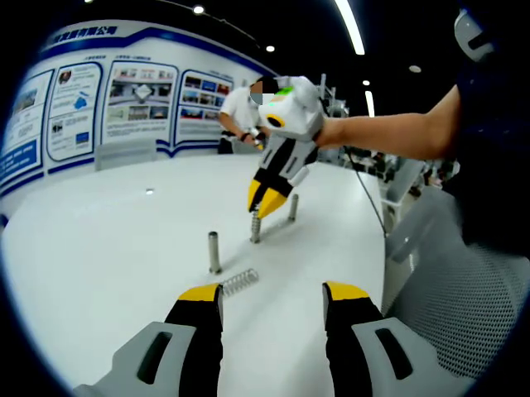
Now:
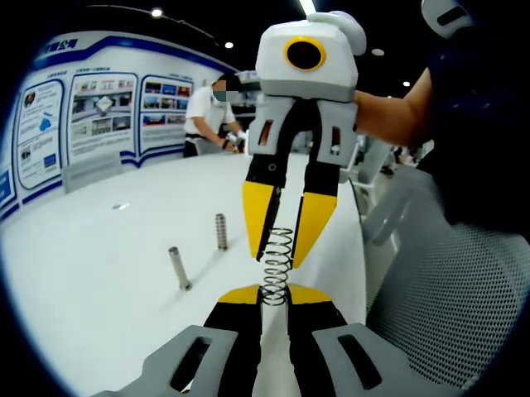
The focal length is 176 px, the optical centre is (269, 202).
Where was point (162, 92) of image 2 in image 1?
[202, 87]
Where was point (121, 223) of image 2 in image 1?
[154, 205]
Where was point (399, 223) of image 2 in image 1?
[420, 241]
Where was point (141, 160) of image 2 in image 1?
[175, 150]
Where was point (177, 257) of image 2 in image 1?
[215, 242]
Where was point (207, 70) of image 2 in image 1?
[247, 71]
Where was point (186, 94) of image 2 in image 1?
[225, 92]
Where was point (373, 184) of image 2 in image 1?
[401, 203]
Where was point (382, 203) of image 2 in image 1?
[405, 221]
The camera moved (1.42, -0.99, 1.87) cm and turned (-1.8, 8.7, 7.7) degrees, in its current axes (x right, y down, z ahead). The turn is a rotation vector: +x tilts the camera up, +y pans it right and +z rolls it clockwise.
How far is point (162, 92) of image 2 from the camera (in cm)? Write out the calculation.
Match in image 1: (202, 87)
Lens distortion: too large to triangulate
Depth by eye ≈ 171.8 cm
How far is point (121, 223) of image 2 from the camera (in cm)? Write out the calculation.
Match in image 1: (154, 205)
Lens distortion: too large to triangulate
Depth by eye ≈ 28.5 cm
